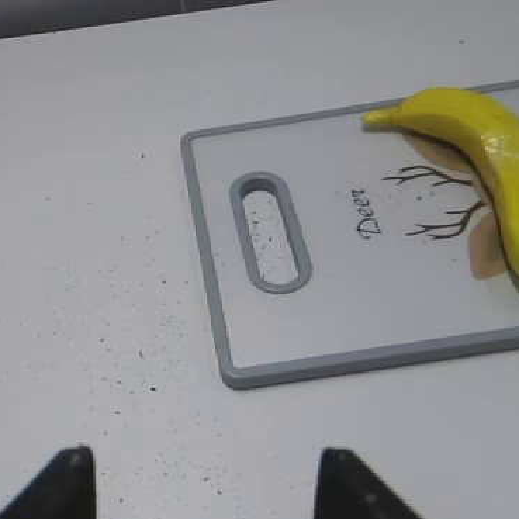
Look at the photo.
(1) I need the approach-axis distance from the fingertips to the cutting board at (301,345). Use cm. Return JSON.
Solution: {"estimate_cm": 27.7}
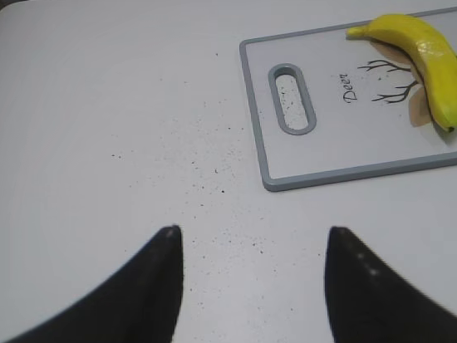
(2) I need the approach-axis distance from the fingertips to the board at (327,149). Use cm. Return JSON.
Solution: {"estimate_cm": 29.4}
